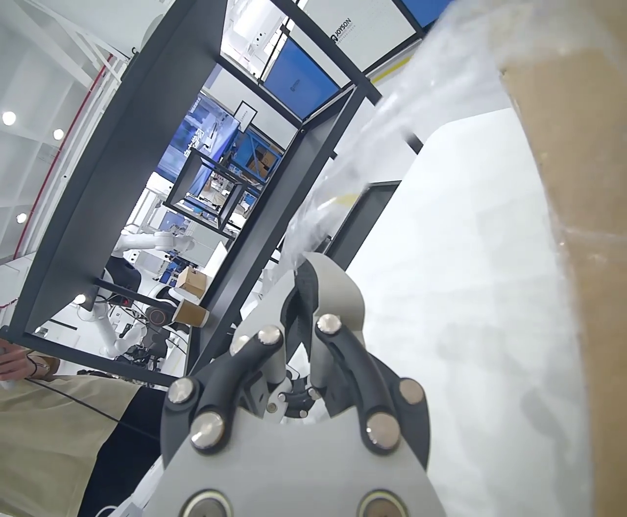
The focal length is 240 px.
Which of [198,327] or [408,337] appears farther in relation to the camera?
[198,327]

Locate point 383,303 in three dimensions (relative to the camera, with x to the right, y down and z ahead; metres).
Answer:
(0.106, 0.066, 0.328)

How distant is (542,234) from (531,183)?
2.54 inches

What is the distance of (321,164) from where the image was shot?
495mm

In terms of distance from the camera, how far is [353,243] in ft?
2.729

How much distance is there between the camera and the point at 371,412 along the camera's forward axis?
0.202ft

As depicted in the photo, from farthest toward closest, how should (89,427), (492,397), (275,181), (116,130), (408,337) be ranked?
(275,181), (89,427), (116,130), (408,337), (492,397)

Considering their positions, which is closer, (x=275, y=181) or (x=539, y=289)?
(x=539, y=289)

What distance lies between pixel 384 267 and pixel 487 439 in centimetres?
22.2

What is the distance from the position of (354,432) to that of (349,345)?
0.023 meters

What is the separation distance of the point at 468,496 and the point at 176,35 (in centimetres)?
69.5

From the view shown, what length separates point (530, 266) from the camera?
20.5cm

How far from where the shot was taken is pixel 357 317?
0.092 m

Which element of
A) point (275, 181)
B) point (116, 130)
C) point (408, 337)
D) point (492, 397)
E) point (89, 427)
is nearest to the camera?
point (492, 397)

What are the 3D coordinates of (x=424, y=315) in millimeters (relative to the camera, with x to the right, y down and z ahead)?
(136, 68, 270)

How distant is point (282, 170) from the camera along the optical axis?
792 millimetres

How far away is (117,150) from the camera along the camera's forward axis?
0.406 metres

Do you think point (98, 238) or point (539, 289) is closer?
point (539, 289)

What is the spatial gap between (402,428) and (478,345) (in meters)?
0.206

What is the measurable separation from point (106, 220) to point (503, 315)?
72.5 centimetres

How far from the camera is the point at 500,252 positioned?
9.12 inches

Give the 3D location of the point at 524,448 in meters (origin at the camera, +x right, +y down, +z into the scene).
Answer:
(0.160, 0.140, 0.156)

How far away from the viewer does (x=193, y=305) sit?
0.690 m
